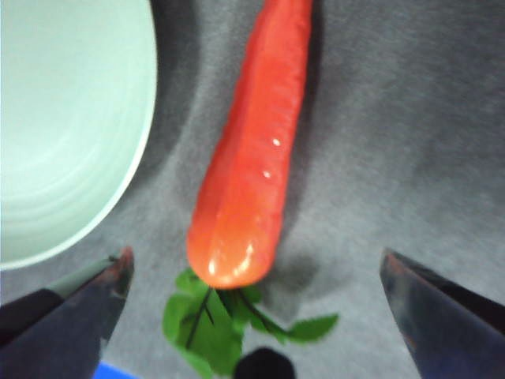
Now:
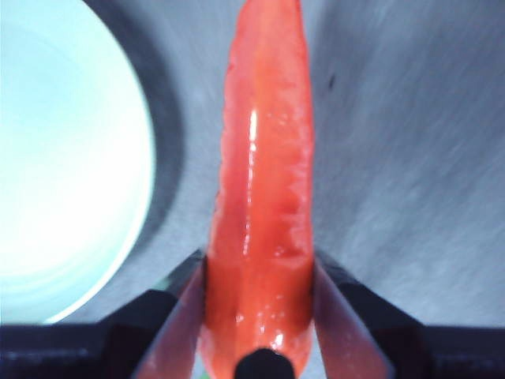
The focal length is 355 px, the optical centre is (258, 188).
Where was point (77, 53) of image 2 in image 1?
out of view
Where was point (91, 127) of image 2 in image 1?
[82, 25]
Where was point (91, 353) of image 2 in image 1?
on the gripper
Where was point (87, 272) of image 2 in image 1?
[94, 198]
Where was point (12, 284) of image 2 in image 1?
[18, 210]
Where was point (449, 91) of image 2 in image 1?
out of view
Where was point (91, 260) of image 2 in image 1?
[98, 185]
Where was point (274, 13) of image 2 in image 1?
out of view
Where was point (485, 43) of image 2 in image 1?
out of view
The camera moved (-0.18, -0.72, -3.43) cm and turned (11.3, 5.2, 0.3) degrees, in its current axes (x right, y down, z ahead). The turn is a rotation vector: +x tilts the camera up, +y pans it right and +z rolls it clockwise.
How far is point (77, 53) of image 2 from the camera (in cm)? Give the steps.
Same point in image 1: out of view, so can't triangulate
Estimated depth ≈ 18.7 cm
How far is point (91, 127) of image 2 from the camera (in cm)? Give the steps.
Same point in image 1: (82, 25)
Lens distortion: small
With the camera's turn undone = (82, 25) rotated by (-11.3, -5.2, -0.3) degrees = (53, 99)
Disparity in x = 53 − 91 = -38 px
Pixels from centre = 53 − 258 = -205 px
Depth = (focal length × move right − pixels from centre × move ahead) ÷ disparity = (355 × (-0.18) − (-205) × (-3.43)) ÷ (-38) = (-63.9 − 703.15) ÷ (-38) = -767.05 ÷ (-38) = 20.2 cm
